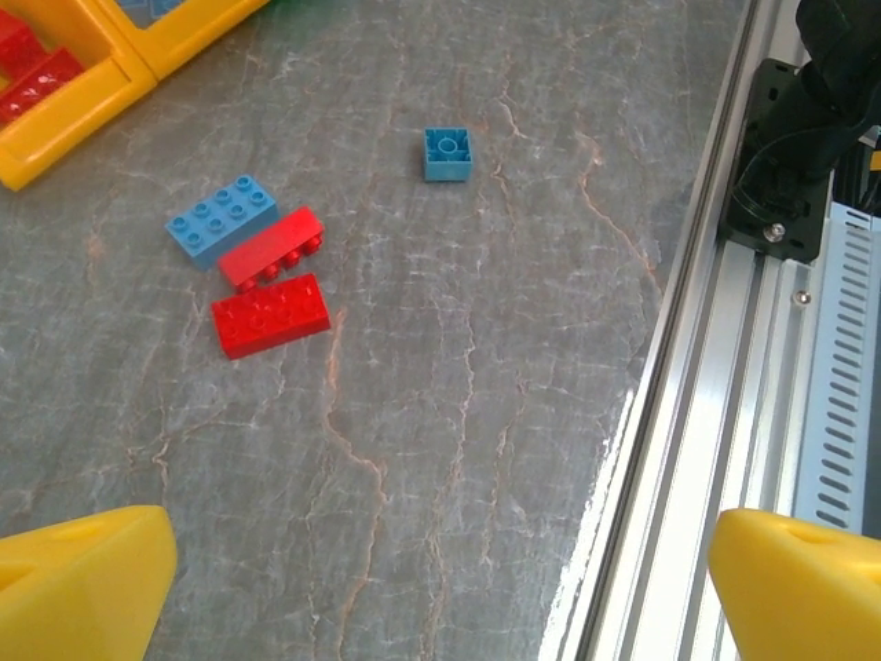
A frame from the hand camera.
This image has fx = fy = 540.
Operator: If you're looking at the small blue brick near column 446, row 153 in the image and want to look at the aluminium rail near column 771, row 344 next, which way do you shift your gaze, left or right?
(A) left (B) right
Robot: B
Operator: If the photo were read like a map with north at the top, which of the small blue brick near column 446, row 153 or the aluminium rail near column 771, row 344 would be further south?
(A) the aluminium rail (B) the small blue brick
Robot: A
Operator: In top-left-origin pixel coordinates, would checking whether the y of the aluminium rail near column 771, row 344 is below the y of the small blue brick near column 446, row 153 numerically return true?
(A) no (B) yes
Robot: A
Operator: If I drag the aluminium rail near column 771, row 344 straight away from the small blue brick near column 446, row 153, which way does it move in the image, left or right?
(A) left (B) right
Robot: B
